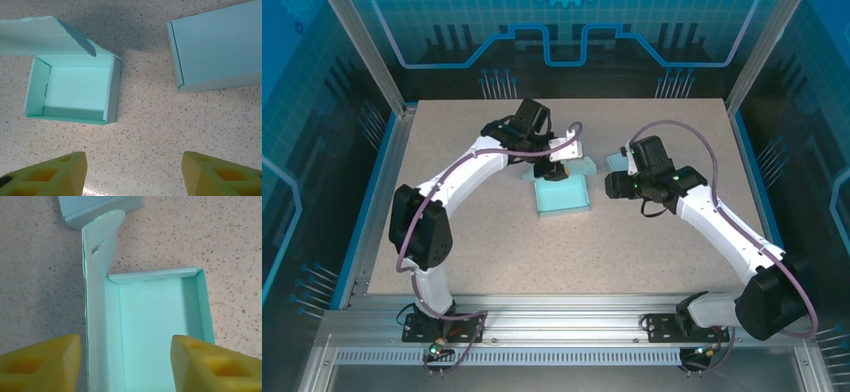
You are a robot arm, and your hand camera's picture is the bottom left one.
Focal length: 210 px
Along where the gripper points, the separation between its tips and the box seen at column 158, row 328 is 12.9 centimeters.
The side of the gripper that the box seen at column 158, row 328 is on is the right.
